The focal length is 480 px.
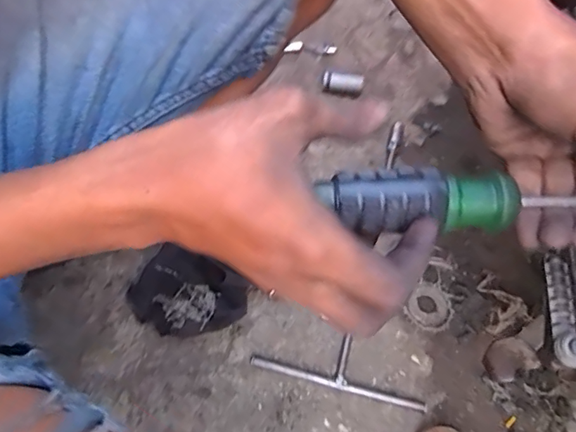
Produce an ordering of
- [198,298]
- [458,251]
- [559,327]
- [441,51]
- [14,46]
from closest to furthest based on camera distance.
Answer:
[441,51] < [559,327] < [14,46] < [198,298] < [458,251]

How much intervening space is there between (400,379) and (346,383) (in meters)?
0.06

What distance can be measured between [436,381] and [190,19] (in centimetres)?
44.6

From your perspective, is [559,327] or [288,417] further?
[288,417]

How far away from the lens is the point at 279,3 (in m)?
0.30

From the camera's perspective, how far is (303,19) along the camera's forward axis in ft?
1.11

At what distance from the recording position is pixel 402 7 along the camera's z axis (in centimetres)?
26.9

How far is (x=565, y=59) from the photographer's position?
8.87 inches

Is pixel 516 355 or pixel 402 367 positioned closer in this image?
pixel 516 355

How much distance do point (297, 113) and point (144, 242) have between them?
0.301 feet

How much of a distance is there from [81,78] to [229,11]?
115 millimetres

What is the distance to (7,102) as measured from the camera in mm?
346

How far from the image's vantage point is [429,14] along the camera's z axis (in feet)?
0.84

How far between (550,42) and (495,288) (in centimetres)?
41.2

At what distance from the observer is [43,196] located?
195 millimetres

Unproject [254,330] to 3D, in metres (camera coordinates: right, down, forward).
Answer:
(-0.039, 0.133, 0.550)

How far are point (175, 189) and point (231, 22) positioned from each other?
16.1 cm

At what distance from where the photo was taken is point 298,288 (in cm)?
20.5

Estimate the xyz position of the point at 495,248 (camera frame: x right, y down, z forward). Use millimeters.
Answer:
(259, 41, 610)

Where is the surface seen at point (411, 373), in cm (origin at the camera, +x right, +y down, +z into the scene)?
(13.7, 17.5, 53.7)

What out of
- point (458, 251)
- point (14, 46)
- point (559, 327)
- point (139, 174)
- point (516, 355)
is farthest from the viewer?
point (458, 251)

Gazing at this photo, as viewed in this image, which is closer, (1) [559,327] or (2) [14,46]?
(1) [559,327]

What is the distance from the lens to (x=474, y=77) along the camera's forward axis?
0.828 feet
